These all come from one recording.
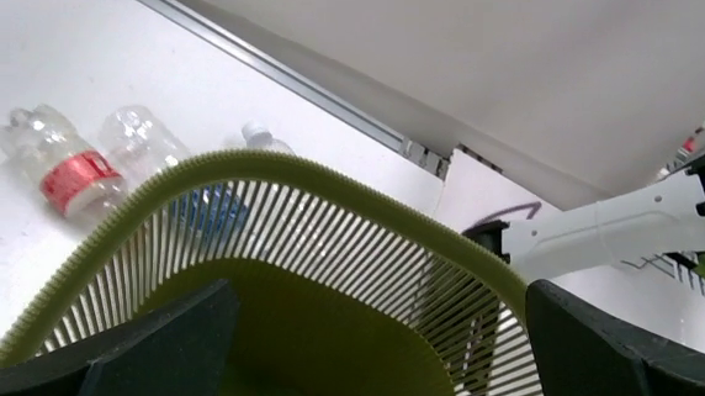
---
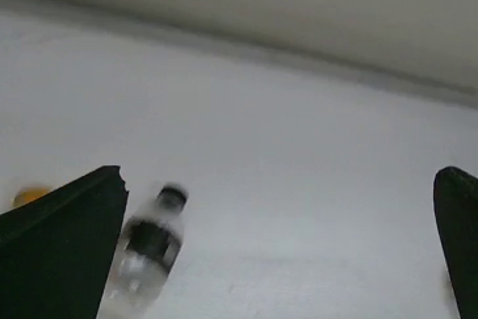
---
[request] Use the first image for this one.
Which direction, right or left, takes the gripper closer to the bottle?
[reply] left
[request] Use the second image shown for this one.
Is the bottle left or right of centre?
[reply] left
